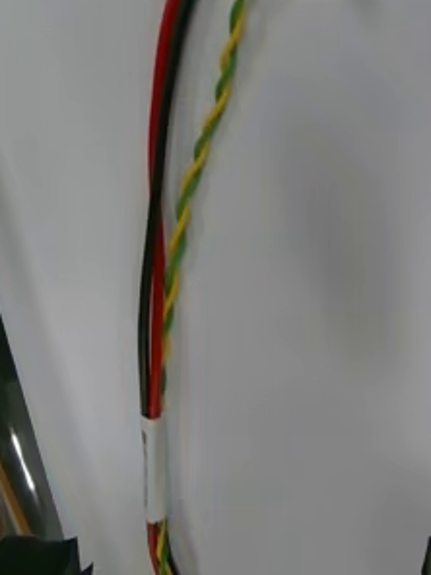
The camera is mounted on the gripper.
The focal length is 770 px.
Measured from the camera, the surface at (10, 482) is 157 mm away.
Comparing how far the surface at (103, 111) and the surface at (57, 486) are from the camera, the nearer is the surface at (103, 111).
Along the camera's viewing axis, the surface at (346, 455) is 143 mm out.
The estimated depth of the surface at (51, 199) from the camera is 135 mm.
